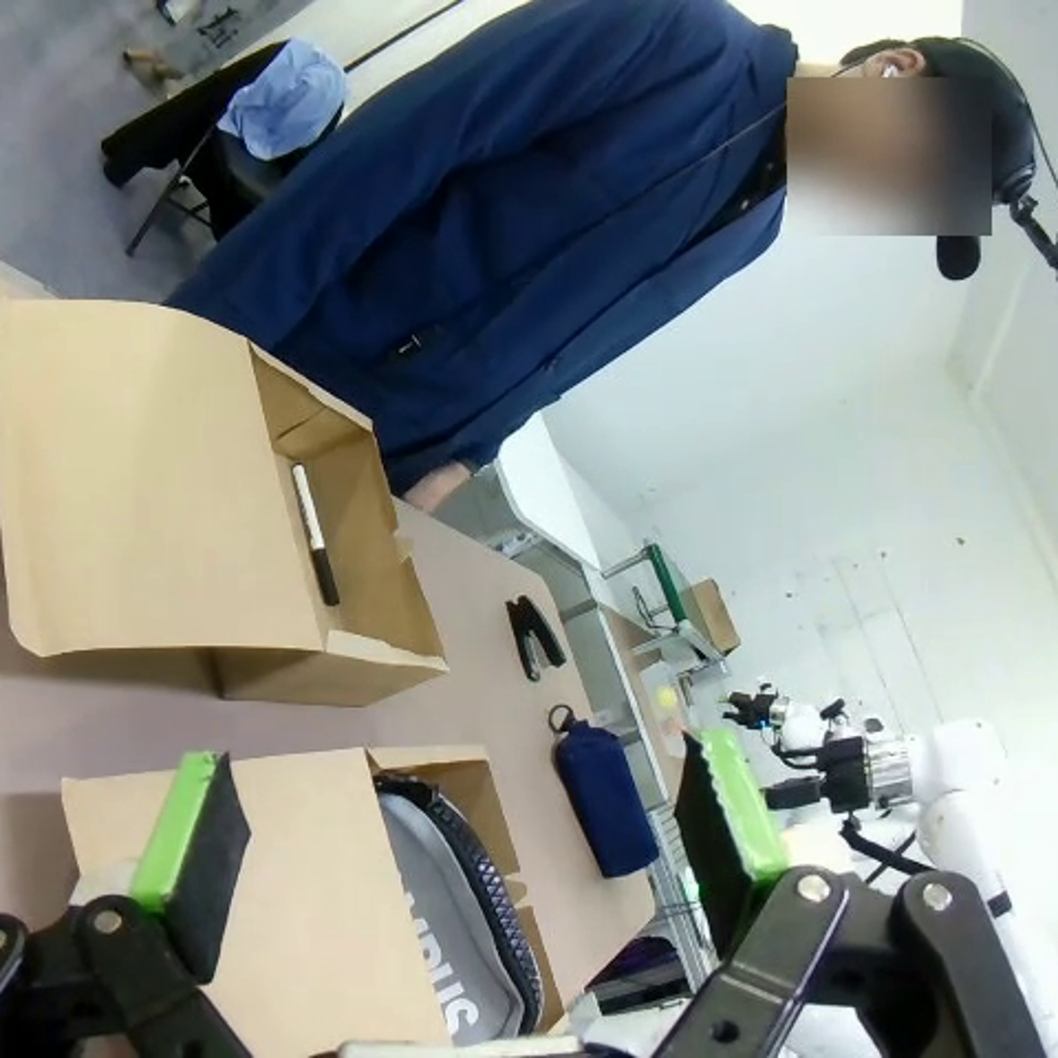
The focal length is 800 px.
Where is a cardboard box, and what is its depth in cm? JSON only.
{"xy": [153, 435], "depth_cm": 44.4}
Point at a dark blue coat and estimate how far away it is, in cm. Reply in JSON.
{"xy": [481, 241], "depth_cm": 74.8}
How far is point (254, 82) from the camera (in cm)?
190.3
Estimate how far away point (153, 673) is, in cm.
45.8
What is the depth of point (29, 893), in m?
0.315
